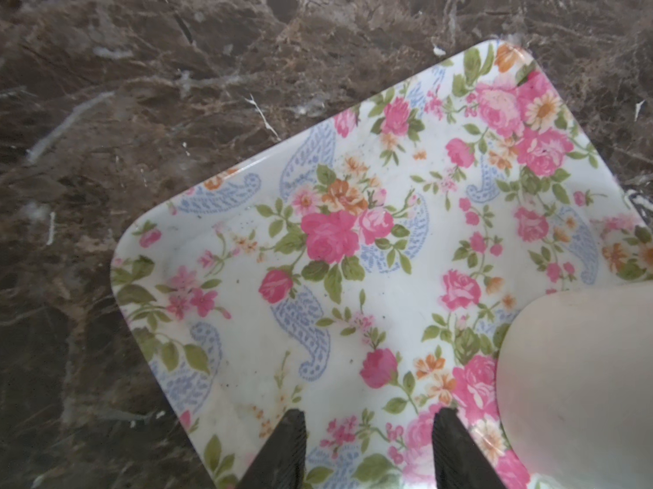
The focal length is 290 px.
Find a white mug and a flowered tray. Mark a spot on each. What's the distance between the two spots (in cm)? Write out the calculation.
White mug: at (642, 376), depth ≈ 7.4 cm
Flowered tray: at (329, 283), depth ≈ 12.8 cm
Gap in the image plane ≈ 8.8 cm
Depth gap = 12.8 − 7.4 = 5.4 cm
Straight-line distance = √(gap in the image plane² + depth gap²) = √(8.8² + 5.4²) = 10.3 cm
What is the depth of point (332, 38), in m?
0.153
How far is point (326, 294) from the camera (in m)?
0.127
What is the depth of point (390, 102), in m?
0.136
